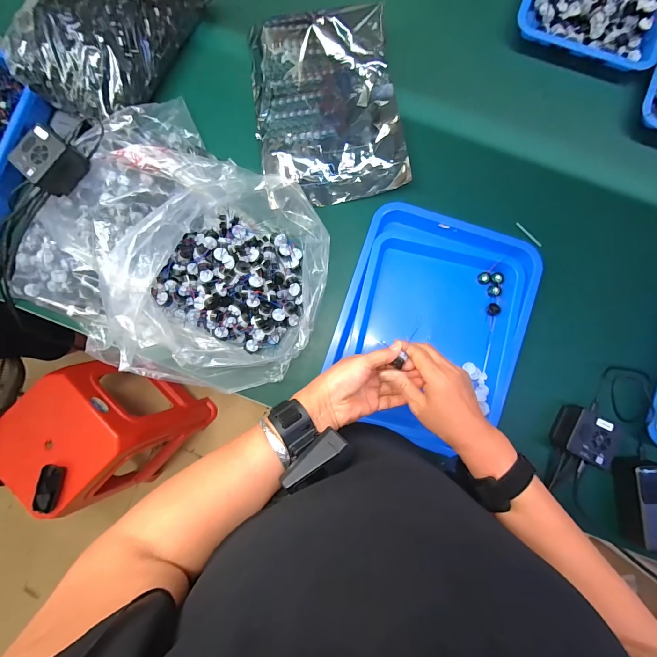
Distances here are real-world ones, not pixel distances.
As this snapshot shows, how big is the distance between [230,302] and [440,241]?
0.379 m

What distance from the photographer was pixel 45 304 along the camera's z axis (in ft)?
1.843

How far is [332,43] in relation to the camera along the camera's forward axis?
0.567 m

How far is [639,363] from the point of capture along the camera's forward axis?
577 millimetres

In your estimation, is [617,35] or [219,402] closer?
[617,35]

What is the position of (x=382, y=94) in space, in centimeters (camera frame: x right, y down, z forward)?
(9.5, -41.5, 57.7)

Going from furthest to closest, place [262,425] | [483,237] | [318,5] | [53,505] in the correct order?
1. [53,505]
2. [318,5]
3. [483,237]
4. [262,425]

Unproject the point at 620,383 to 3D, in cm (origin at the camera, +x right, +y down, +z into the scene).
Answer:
(51.1, 9.6, 57.5)

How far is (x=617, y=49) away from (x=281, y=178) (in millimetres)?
657

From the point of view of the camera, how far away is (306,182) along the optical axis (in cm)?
60.0

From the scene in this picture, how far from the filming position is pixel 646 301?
59.4cm

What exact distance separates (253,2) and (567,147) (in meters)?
0.691

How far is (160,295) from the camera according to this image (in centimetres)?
53.0

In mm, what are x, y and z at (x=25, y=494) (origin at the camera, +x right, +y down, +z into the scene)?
(-782, 429, 860)

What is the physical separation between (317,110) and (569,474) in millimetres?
767

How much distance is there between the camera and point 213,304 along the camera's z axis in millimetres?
513

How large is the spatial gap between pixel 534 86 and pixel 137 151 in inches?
28.92

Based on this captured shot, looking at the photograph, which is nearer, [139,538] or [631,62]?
[139,538]

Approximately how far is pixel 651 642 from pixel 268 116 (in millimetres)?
801

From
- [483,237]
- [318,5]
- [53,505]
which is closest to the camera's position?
[483,237]

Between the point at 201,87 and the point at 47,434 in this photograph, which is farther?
the point at 47,434

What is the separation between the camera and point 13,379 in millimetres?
984

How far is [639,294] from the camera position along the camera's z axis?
0.602 meters
